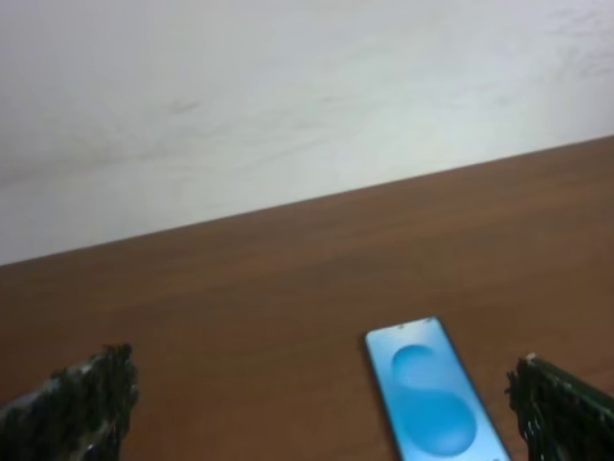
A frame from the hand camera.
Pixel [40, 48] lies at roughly 0.479 m from the camera.
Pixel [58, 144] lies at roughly 0.538 m from the camera.
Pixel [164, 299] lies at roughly 0.504 m from the camera.
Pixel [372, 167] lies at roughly 0.627 m from the camera.
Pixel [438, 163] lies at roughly 0.640 m from the camera.
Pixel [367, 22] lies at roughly 0.512 m from the camera.
